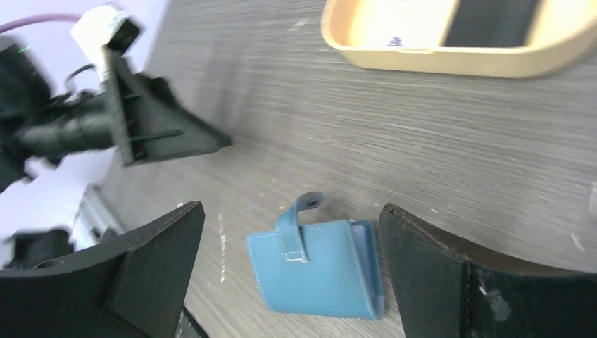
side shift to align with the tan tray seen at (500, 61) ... 12.9 centimetres to the right
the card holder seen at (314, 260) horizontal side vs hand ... right
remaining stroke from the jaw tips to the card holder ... 1.7 centimetres
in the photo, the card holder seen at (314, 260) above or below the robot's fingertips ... below
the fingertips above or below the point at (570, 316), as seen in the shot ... above
